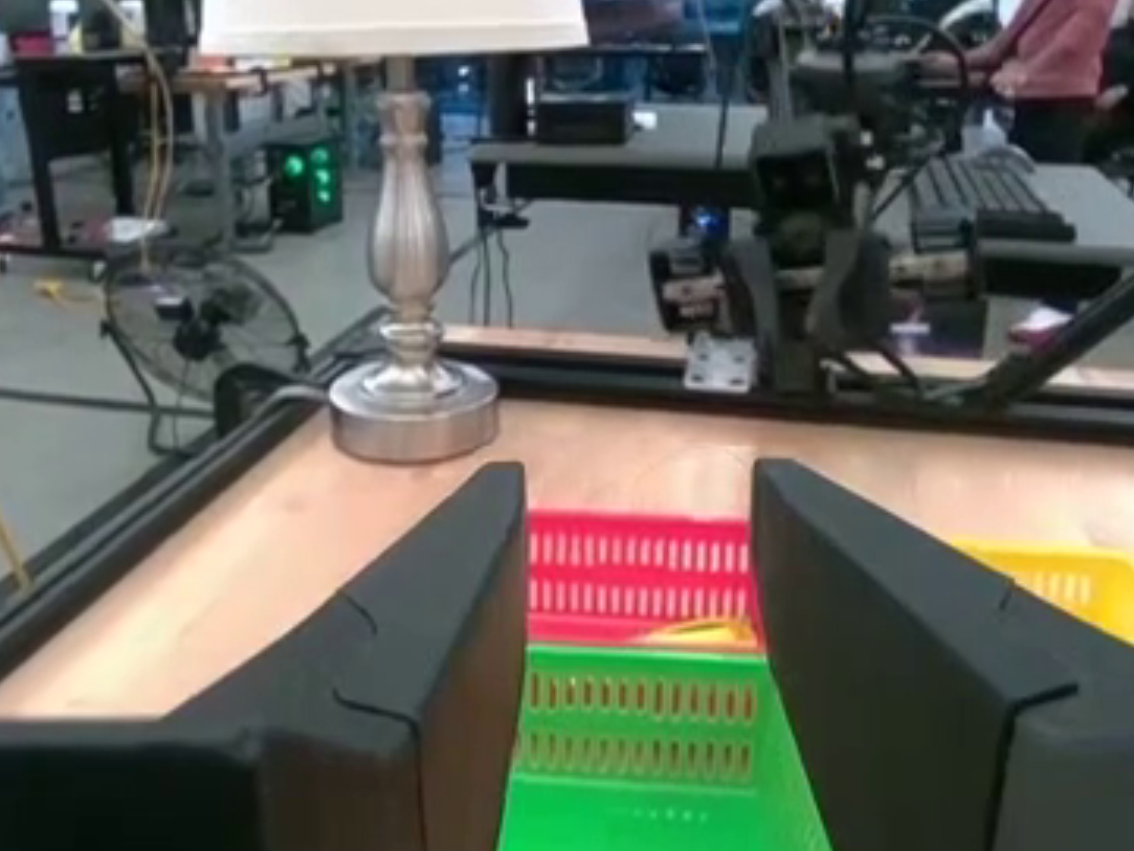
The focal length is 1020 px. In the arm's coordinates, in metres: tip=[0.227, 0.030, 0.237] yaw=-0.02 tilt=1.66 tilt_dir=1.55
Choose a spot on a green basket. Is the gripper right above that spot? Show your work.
Green basket: pixel (639, 748)
Going straight down, the gripper lands: below the picture
Offset right in the picture ≈ 0.031 m
Offset up in the picture ≈ 0.245 m
Picture right, in the arm's axes = (cos(yaw), sin(yaw)) = (cos(-0.02), sin(-0.02)) = (1.000, -0.020)
Picture up, in the arm's axes = (-sin(yaw), cos(yaw)) = (0.020, 1.000)
Move = offset right * picture right + offset up * picture up = 0.031 * (1.000, -0.020) + 0.245 * (0.020, 1.000) = (0.036, 0.244) m
New position = tip + move = (0.227, 0.030) + (0.036, 0.244) = (0.263, 0.274) m
Length of the move = sqrt(0.036^2 + 0.244^2) = 0.247 m
Lined up (within 0.02 m)? 0.247 >= 0.02, so no
